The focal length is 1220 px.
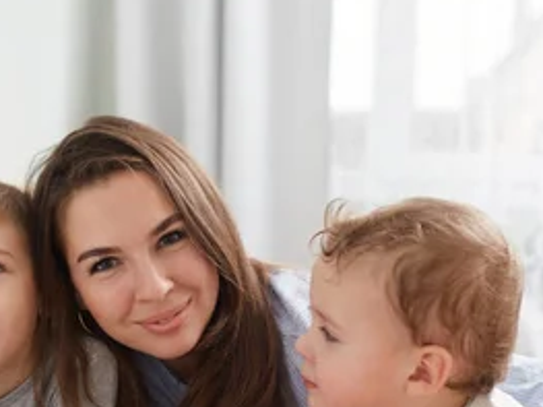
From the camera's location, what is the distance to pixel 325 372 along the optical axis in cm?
119

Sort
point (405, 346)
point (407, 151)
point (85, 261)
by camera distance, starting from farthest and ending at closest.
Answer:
point (407, 151), point (85, 261), point (405, 346)

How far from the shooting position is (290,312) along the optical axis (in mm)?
1504

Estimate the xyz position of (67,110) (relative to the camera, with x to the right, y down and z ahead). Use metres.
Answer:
(-0.54, -0.25, 3.22)

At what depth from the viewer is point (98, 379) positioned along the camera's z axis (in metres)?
1.45

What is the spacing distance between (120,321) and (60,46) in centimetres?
189

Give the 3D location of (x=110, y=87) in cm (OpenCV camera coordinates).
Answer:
(-44, -32, 334)

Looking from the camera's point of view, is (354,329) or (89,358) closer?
(354,329)

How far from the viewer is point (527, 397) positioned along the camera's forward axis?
1460 millimetres

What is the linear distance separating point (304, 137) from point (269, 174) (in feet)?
0.45

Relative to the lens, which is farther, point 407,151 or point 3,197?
point 407,151

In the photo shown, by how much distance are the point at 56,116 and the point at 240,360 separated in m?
1.84

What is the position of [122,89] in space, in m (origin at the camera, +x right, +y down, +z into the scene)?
(-0.39, -0.30, 3.21)

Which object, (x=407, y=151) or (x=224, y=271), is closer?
(x=224, y=271)

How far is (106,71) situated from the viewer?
335 cm

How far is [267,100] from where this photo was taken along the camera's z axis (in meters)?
3.12

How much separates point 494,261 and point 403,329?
0.11 m

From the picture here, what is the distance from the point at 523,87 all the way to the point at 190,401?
5.11 feet

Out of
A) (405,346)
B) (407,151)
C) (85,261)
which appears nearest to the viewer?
(405,346)

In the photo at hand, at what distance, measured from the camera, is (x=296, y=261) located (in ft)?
10.1

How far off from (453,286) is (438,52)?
1.80m

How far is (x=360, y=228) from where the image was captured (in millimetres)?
1210

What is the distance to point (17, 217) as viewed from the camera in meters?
1.46
